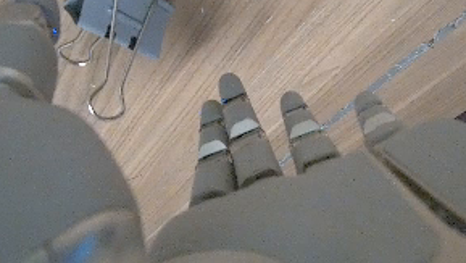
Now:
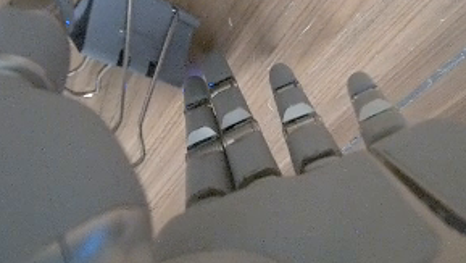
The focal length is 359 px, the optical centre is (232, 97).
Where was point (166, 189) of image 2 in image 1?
[151, 159]
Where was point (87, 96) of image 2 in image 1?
[82, 64]
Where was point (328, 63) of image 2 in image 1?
[291, 52]
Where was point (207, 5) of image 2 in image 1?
out of view
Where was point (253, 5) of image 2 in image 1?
out of view
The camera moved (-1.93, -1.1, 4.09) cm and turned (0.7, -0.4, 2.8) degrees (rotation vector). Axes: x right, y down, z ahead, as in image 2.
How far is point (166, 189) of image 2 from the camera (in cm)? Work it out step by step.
In image 1: (151, 159)
Lens distortion: small, but non-square pixels can throw off triangulation
Estimated depth ≈ 31.7 cm
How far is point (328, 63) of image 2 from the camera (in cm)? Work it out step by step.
In image 1: (291, 52)
Lens distortion: small
Without the rotation = (291, 52) rotated by (-0.7, 0.4, -2.8) degrees = (291, 54)
Shift in x = 291 − 328 = -37 px
Pixels from centre = 291 − 232 = 59 px
Depth = (focal length × move right − pixels from centre × move ahead) / shift = (359 × (-1.93) − 59 × 4.09) / (-37) = (-692.87 − 241.31) / (-37) = -934.18 / (-37) = 25.2 cm
